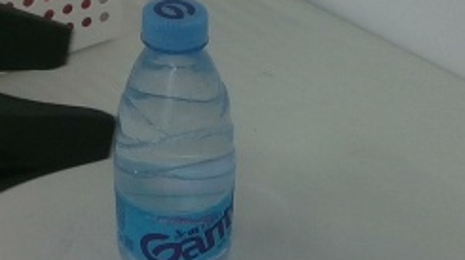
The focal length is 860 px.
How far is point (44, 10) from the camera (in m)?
0.634
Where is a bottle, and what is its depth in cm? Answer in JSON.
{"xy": [175, 164], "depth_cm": 42.9}
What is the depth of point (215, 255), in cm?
47.5
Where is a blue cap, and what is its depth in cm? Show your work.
Pixel: (175, 16)
Edge pixels: (143, 25), (205, 25)
Span in pixels = 205 - 143 = 62 px
Actual span ~ 2.9 cm
Distance = focal length * actual span / span in pixels = 860 * 2.9 / 62 = 40.2 cm
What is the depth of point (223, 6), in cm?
77.0
